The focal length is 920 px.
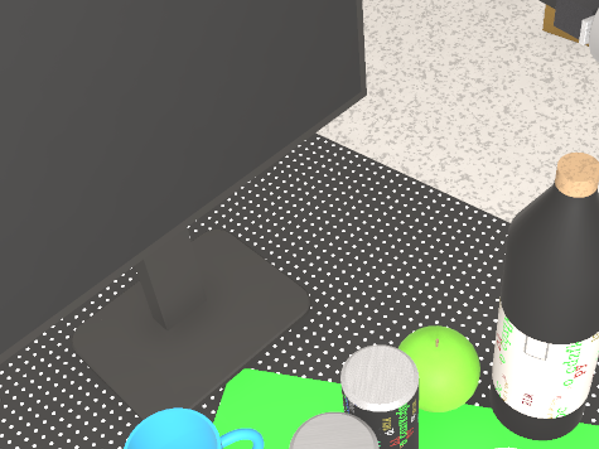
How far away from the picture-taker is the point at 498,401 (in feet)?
2.809

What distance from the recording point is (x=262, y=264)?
40.13 inches

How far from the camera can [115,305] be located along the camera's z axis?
39.32 inches

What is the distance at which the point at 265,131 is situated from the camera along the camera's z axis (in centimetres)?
90.2

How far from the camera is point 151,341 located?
3.158ft

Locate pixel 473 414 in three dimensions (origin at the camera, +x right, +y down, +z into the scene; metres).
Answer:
(0.166, 0.181, 0.882)

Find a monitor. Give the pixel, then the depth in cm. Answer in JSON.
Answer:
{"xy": [61, 150], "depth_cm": 72.8}

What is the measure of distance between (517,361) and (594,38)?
0.274 metres

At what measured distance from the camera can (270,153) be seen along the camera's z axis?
0.925 meters

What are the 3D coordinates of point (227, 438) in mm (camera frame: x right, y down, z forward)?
(-62, 186, 801)

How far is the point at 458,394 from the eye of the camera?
33.16 inches

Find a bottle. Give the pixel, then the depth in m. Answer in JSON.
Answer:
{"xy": [555, 303], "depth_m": 0.706}

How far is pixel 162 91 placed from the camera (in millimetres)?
774
